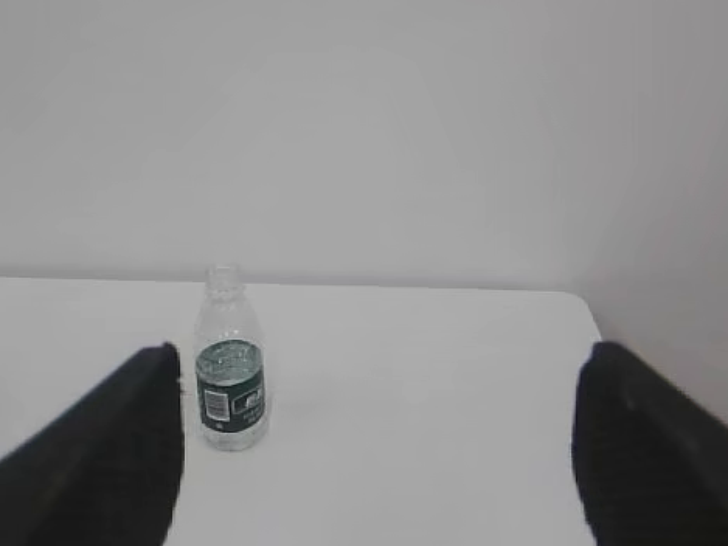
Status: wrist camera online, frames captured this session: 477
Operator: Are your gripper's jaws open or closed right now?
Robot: Open
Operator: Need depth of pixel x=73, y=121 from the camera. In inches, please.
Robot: 33.1 inches
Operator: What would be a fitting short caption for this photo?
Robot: Plastic bottle on a white table
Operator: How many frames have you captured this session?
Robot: I have captured 477 frames this session.
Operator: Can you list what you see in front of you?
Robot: A bottle, a white table, a plain wall and two dark gripper fingers
